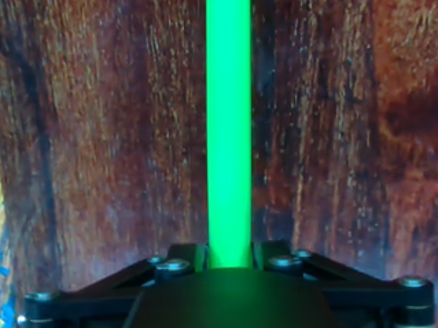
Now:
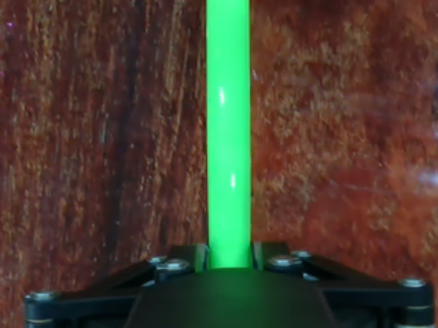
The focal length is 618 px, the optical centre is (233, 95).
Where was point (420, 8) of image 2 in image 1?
out of view
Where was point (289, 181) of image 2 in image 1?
out of view
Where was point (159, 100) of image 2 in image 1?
out of view
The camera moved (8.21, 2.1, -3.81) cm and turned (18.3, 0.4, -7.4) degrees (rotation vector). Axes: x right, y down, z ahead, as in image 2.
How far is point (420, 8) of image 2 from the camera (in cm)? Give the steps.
In image 1: out of view, so can't triangulate
Estimated depth ≈ 34.8 cm
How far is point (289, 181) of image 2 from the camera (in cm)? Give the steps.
In image 1: out of view, so can't triangulate
Estimated depth ≈ 35.6 cm
